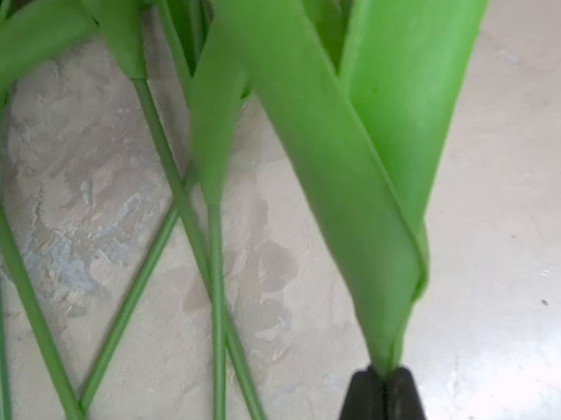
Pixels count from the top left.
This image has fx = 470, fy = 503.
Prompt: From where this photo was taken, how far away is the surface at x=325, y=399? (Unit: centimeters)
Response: 21.2

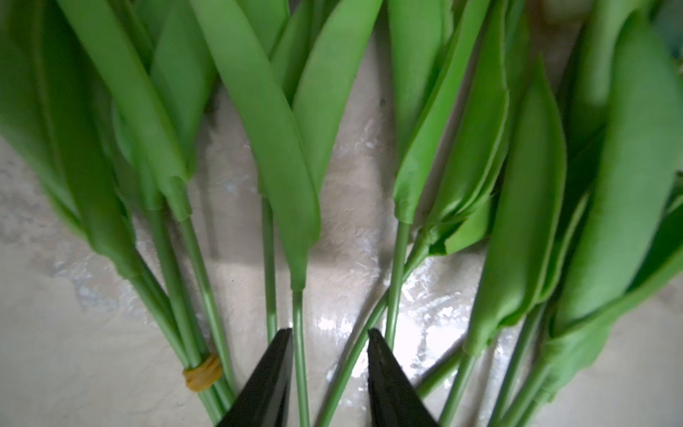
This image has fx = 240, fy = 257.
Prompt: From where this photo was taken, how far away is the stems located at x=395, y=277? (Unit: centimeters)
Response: 10.6

